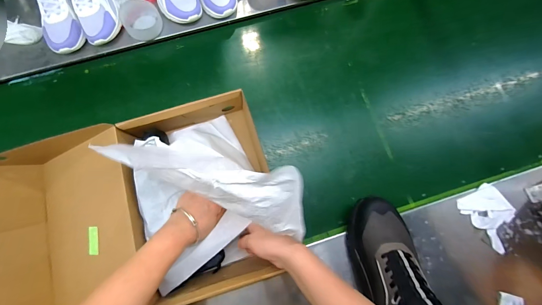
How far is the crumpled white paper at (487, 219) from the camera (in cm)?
53.0
